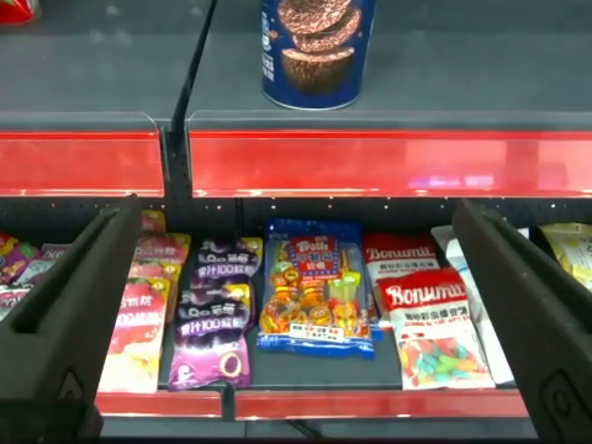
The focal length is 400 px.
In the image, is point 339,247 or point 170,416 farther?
point 339,247

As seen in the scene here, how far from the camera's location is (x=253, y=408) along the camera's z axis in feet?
1.69

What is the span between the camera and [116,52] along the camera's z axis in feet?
1.09

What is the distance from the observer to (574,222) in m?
0.76

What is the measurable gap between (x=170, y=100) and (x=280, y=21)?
0.10 m

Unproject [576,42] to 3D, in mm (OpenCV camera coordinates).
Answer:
(232, -149, 348)

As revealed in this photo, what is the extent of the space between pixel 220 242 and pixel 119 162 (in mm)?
391

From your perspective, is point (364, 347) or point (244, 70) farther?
point (364, 347)

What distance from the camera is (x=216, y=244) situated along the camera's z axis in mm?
663

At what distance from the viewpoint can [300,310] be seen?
0.57 metres

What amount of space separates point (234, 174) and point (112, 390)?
0.37 m

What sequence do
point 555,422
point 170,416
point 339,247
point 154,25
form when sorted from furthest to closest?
point 339,247 → point 170,416 → point 154,25 → point 555,422

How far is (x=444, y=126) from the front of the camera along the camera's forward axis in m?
0.28

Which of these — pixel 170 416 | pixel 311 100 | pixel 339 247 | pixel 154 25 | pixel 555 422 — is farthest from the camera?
pixel 339 247

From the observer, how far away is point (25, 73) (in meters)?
0.31

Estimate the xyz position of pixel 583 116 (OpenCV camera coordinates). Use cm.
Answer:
(19.0, -7.0, 27.8)

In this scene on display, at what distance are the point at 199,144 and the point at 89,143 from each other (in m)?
0.08

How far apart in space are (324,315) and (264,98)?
36.4 cm

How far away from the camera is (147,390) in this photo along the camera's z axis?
1.612 feet

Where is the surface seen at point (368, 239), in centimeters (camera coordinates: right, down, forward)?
(12.1, 3.1, 69.2)

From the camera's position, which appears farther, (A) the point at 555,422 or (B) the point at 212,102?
(B) the point at 212,102

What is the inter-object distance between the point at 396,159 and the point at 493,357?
16.40 inches

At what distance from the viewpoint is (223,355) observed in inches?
20.57
